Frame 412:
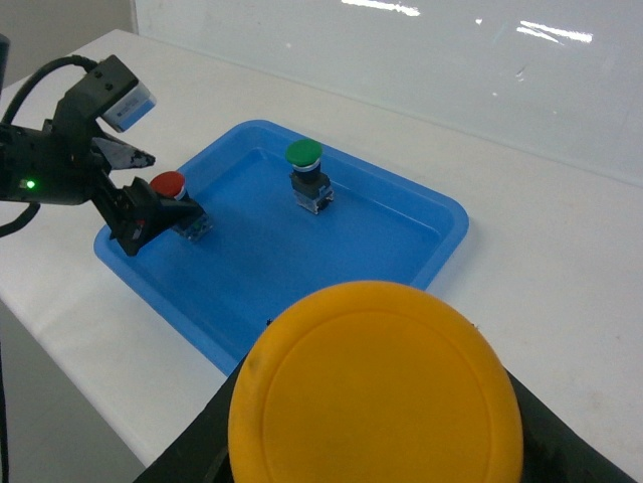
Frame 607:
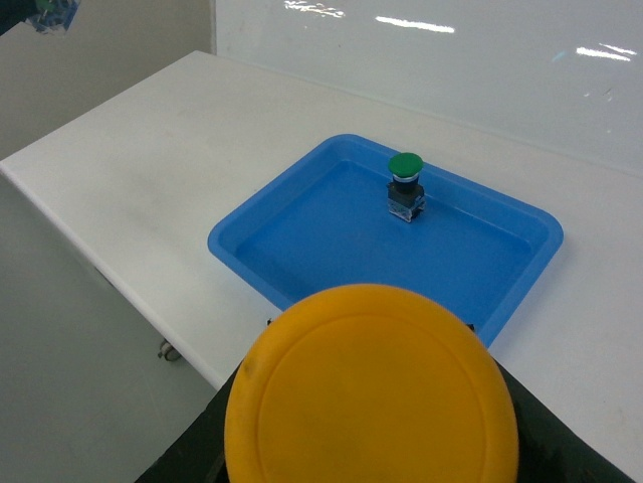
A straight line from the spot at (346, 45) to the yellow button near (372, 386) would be 73.4 cm long.
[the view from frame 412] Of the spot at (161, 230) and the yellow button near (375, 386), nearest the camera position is the yellow button near (375, 386).
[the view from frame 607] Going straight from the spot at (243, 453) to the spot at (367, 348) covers 2.5 cm.
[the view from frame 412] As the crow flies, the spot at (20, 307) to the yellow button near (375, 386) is 49.6 cm.
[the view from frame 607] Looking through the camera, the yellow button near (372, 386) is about 6.3 cm away.
